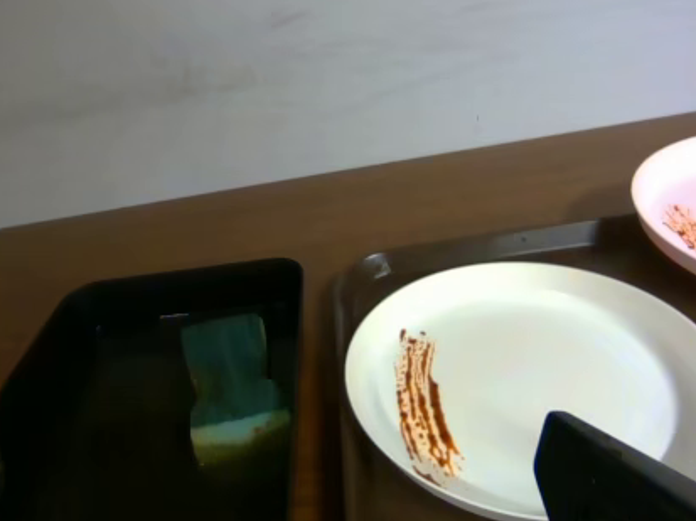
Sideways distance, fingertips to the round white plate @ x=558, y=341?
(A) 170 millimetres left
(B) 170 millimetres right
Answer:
B
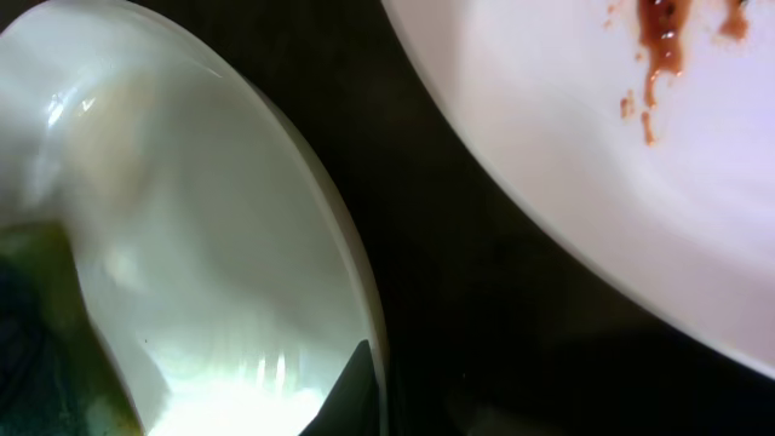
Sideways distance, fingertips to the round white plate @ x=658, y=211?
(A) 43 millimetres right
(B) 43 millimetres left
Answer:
A
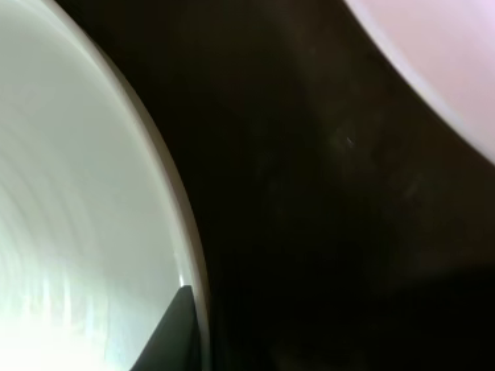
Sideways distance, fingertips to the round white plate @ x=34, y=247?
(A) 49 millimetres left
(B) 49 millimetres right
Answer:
A
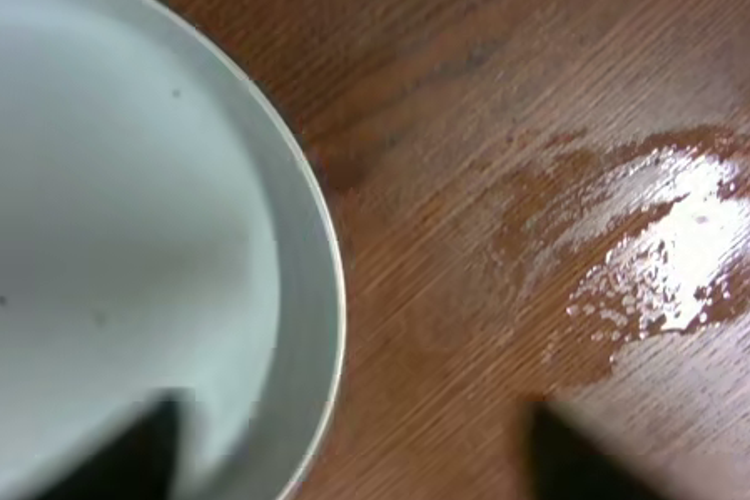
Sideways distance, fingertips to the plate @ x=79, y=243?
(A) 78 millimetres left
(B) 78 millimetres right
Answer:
A
